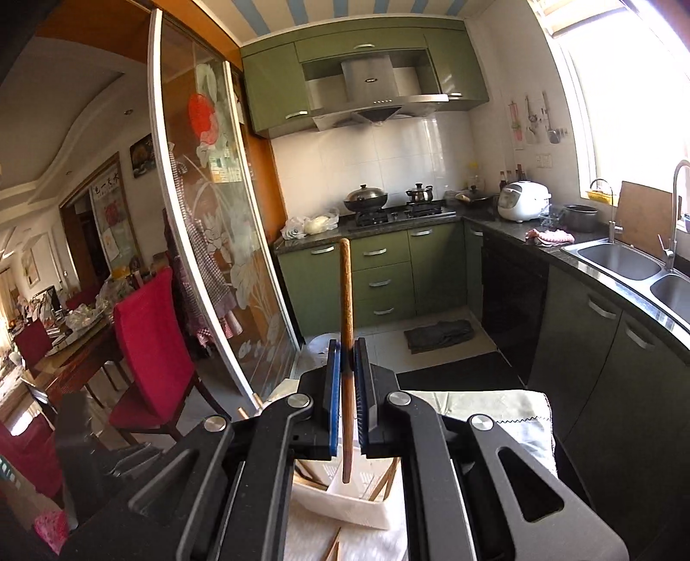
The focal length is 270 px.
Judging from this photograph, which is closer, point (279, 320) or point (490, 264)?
point (490, 264)

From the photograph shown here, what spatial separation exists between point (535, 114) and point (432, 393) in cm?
173.6

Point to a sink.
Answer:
(616, 259)

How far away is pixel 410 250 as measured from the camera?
5.543 ft

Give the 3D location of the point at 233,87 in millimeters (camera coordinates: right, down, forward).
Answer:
(-701, -1262, 1245)

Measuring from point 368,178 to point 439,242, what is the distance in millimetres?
807

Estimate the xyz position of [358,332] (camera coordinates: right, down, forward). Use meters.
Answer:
(0.115, 0.349, 1.965)

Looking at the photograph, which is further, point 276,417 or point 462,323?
point 462,323

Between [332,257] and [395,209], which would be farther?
[395,209]

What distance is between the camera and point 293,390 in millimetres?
579

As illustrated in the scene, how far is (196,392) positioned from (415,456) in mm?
2056

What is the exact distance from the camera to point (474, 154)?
6.243 feet

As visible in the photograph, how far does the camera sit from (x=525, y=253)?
3.087ft

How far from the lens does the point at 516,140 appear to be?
135.3 centimetres

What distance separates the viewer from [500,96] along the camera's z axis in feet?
4.254

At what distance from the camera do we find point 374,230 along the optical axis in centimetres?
164.8

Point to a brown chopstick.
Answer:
(346, 294)

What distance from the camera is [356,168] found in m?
1.995

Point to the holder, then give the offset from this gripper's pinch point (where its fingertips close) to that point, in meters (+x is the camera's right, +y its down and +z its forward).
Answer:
(345, 505), offset (0.002, 0.203, 0.086)

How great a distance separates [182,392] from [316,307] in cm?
108.4
